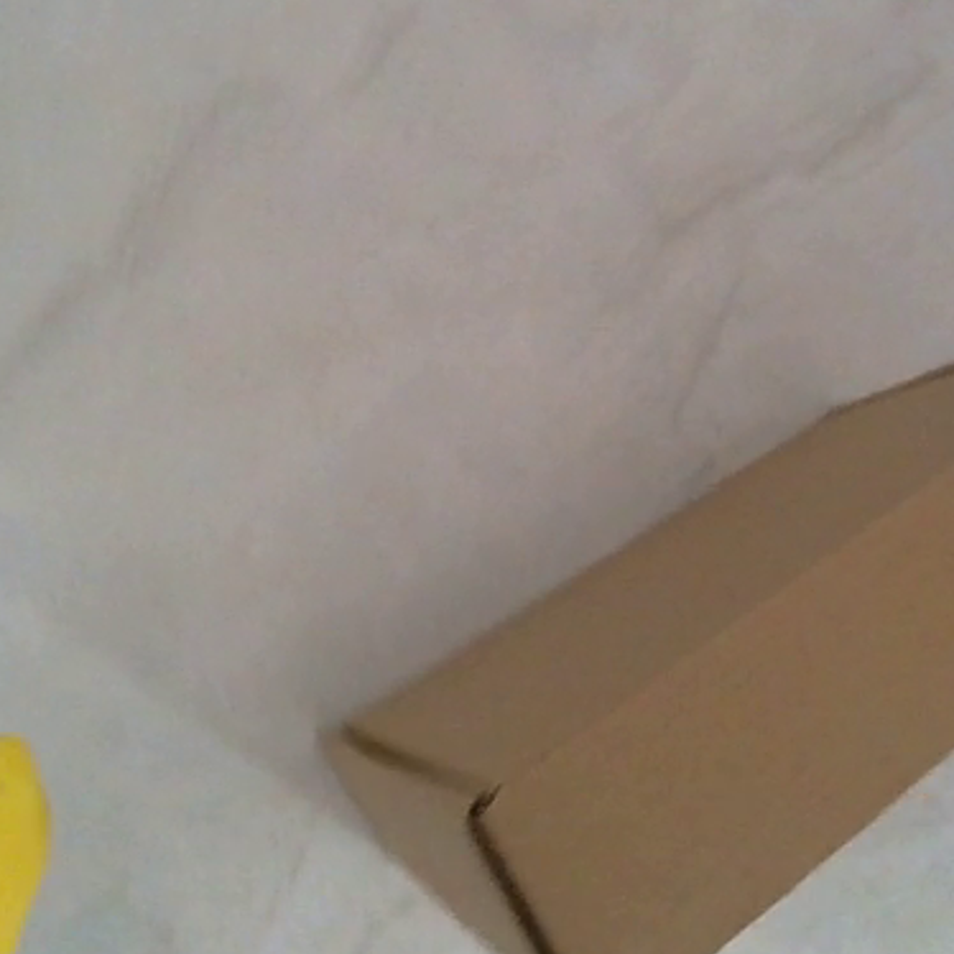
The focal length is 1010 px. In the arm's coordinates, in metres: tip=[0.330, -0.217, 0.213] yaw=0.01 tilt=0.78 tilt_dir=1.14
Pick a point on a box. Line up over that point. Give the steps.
Box: at (610, 781)
Where the gripper would land: (264, 698)
Gap right in the picture ≈ 0.034 m
Gap up in the picture ≈ -0.007 m
Picture right, in the arm's axes = (cos(yaw), sin(yaw)) = (cos(0.01), sin(0.01)) = (1.000, 0.010)
Picture up, in the arm's axes = (-sin(yaw), cos(yaw)) = (-0.010, 1.000)
Move = gap right × picture right + gap up × picture up = 0.034 × (1.000, 0.010) + (-0.007) × (-0.010, 1.000) = (0.034, -0.007) m
Goal = tip + move = (0.330, -0.217) + (0.034, -0.007) = (0.364, -0.224) m
Distance to move = √(0.034² + (-0.007)²) = 0.035 m
Already lined up (within 0.02 m)? 0.035 ≥ 0.02, so no
